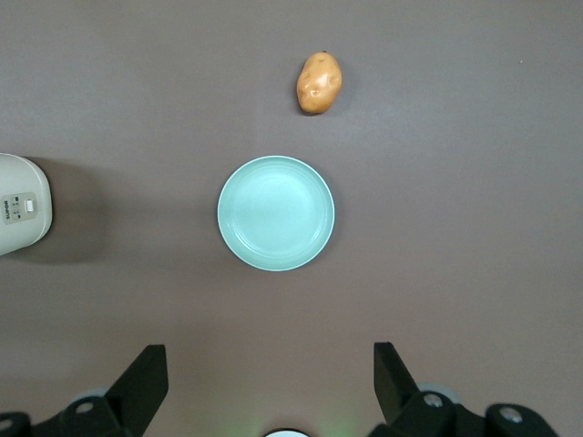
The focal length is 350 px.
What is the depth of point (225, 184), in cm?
58.2
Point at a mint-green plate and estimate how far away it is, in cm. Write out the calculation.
Pixel: (276, 204)
Edges: (218, 213), (333, 213)
Apparent size = 333 - 218 = 115 px
Physical size ≈ 19.5 cm
Distance from the camera = focal length * physical size / apparent size = 350 * 19.5 / 115 = 59.3 cm
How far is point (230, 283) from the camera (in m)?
0.641
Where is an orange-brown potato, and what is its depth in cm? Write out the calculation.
Pixel: (319, 86)
Edges: (305, 111), (332, 56)
Apparent size = sqrt((332 - 305)^2 + (111 - 56)^2) = 61 px
Physical size ≈ 9.0 cm
Distance from the camera = focal length * physical size / apparent size = 350 * 9.0 / 61 = 51.6 cm
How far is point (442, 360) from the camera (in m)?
0.664
